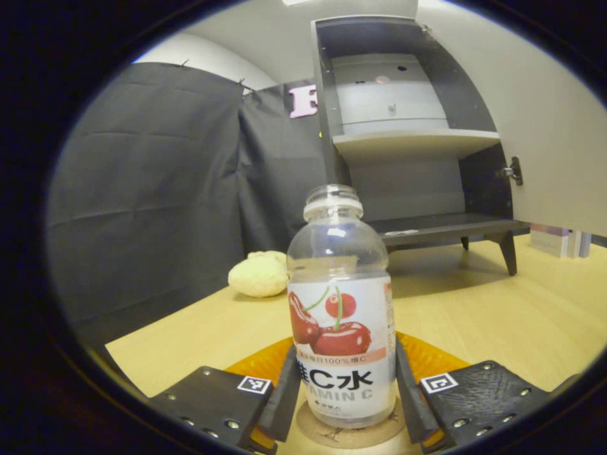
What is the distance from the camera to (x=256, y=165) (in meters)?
1.12

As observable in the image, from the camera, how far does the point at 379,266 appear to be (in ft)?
0.34

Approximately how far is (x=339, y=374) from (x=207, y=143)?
1.23m

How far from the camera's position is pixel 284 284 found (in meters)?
0.43

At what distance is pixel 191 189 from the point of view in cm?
85.9

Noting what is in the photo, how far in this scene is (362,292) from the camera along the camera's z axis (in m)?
0.09

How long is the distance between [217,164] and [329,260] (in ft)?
3.73

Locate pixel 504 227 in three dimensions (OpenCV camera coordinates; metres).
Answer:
(0.347, -0.003, 0.222)

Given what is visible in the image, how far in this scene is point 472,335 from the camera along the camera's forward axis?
0.16 meters

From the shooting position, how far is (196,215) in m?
0.87

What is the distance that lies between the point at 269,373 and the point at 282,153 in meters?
1.16

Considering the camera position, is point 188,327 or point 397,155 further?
point 397,155

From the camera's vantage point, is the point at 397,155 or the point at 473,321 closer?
the point at 473,321

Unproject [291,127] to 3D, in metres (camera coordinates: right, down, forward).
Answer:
(-0.097, -0.690, 1.098)

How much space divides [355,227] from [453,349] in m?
0.23

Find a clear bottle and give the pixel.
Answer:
(341, 316)

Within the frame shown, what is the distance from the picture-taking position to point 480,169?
338 millimetres

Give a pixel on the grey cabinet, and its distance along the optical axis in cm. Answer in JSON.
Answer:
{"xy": [410, 138], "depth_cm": 29.5}

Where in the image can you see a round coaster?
(347, 435)

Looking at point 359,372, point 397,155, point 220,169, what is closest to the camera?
point 359,372
